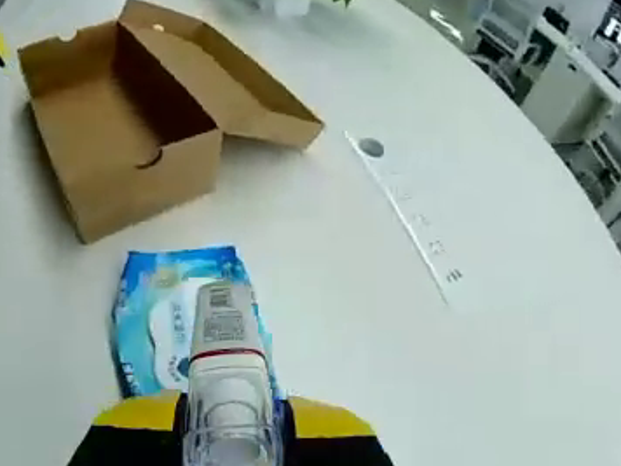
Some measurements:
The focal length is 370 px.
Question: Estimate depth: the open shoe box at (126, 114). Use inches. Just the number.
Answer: 16.5

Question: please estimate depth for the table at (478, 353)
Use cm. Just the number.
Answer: 38.6

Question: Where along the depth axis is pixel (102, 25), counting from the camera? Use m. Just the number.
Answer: 0.393

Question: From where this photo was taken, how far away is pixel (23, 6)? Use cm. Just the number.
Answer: 53.7

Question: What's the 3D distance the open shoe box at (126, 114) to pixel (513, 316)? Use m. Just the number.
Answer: 0.577

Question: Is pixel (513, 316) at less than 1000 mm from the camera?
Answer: yep

